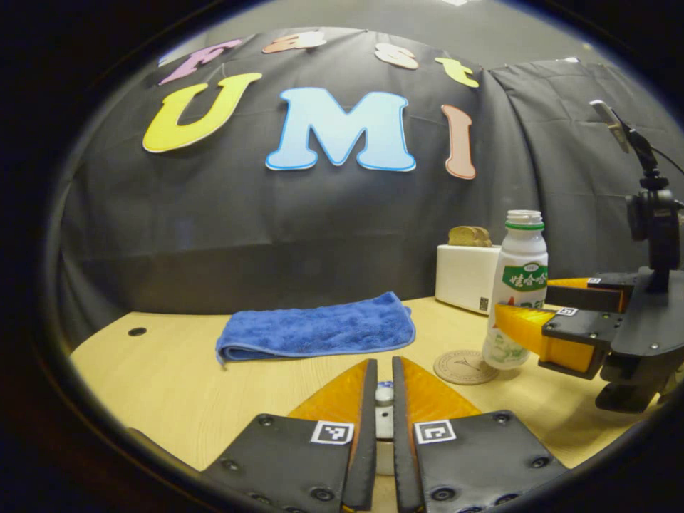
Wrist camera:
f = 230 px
I want to know how far the spot at (394, 113) is from the camera. Don't use digits.
fifty-six centimetres
Where along the depth axis is the spot at (201, 261), counting from the camera? Don't use digits.
fifty-two centimetres
How far is the spot at (397, 120) away from the spot at (490, 280)? Don't use digits.
fifty-seven centimetres
depth of the spot at (475, 229)
Don't use digits.
forty-eight centimetres
If you measured from the camera, would the spot at (243, 148) or the spot at (490, 280) be closer?
the spot at (490, 280)
Estimate the camera's range to the spot at (565, 214). Don't use digits.
forty-five centimetres
What's the range from the camera to the spot at (397, 120)? Don't use digits.
fifty-six centimetres
